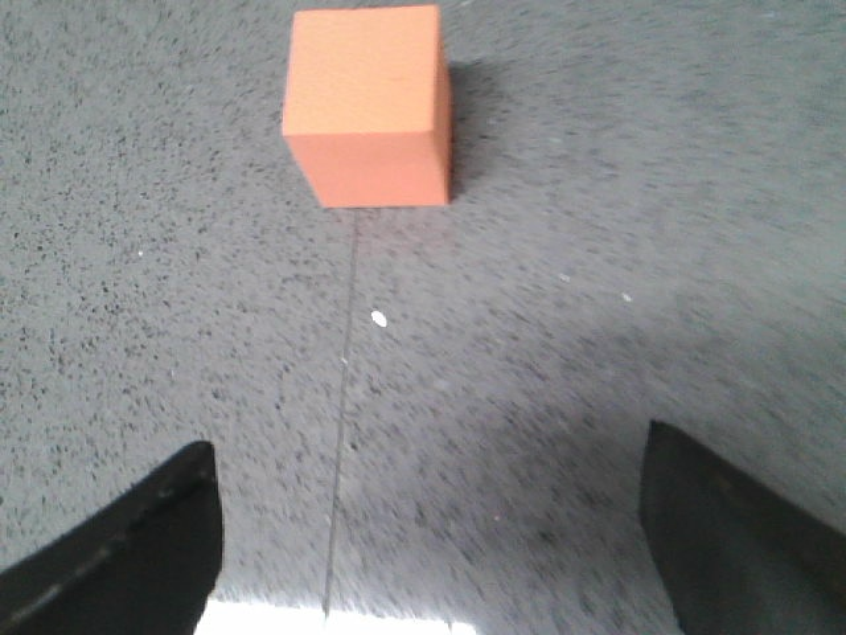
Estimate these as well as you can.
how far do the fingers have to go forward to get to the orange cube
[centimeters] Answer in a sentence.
Moving straight along its axis, the tool tip reaches the level of the orange cube after 17.2 centimetres.

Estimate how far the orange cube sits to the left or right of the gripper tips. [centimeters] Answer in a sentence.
In the left-right direction, the orange cube is displaced from the claw by 2.4 centimetres left.

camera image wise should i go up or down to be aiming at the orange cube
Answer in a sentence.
From the wrist cam's viewpoint, getting the tool on the orange cube means going up.

